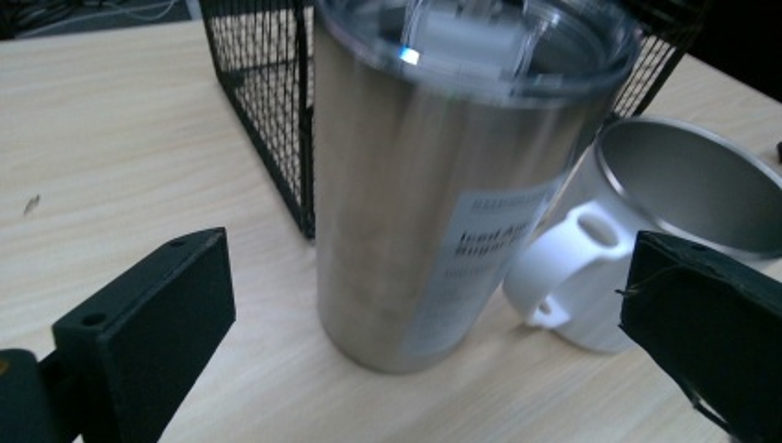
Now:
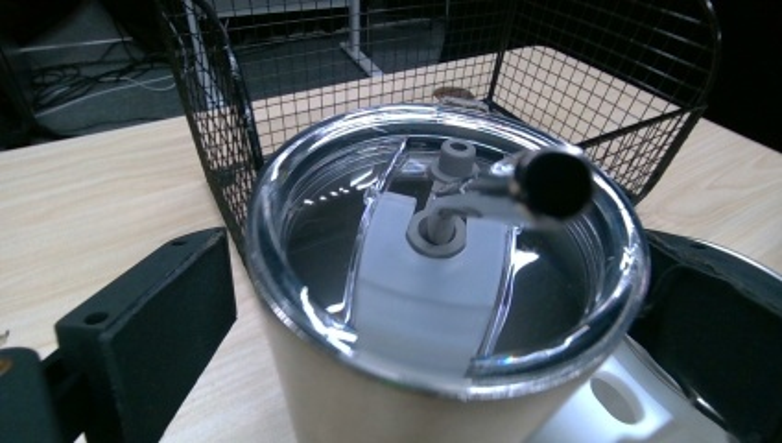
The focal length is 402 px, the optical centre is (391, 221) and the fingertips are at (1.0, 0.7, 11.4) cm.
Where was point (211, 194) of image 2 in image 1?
[222, 93]
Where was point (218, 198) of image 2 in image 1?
[230, 96]
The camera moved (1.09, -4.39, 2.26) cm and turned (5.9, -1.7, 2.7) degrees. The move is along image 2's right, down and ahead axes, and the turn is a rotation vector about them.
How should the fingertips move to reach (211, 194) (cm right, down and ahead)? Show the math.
Match in image 1: (222, 93)
Lens distortion: small
With the camera's turn undone = (222, 93) rotated by (-5.9, 1.7, -2.7) degrees = (235, 146)
Parallax in y = 146 - 194 = -48 px
Pixels from centre = 146 - 221 = -75 px
Depth = (focal length · move down - pixels from centre · move ahead) / parallax = (402 · (-4.39) - (-75) · 2.26) / (-48) = (-1764.78 - (-169.5)) / (-48) = -1595.28 / (-48) = 33.2 cm
Right of the camera = (x - centre x) · depth / focal length = (211 - 391) · 33.2 / 402 = -14.9 cm
Down from the camera = (y - centre y) · depth / focal length = (194 - 221) · 33.2 / 402 = -2.2 cm
Offset = (right, down, depth) - fingertips = (-14.9, -2.2, 33.2) - (1.0, 0.7, 11.4) = (-15.9, -2.9, 21.8) cm
Is that point where the fingertips would close? no
